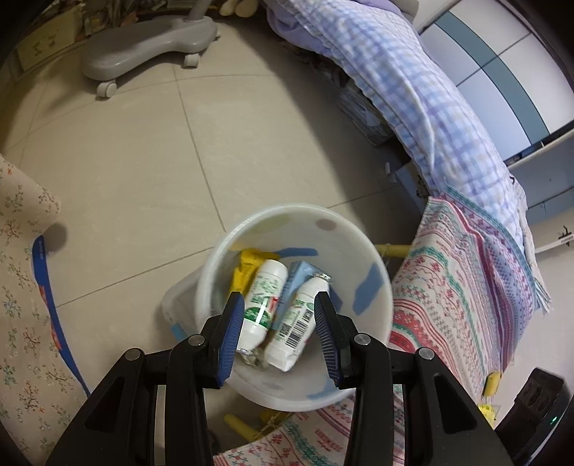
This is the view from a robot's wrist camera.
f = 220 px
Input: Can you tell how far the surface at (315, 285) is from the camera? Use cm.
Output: Roughly 24.6cm from the viewpoint.
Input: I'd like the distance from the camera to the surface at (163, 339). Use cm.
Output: Maybe 34.9cm.
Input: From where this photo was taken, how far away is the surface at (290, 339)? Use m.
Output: I'd estimate 0.214m.
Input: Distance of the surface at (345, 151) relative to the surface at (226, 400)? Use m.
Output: That's roughly 0.788m.
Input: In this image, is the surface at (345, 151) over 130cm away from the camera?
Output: no
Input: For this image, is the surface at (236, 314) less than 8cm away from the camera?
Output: no
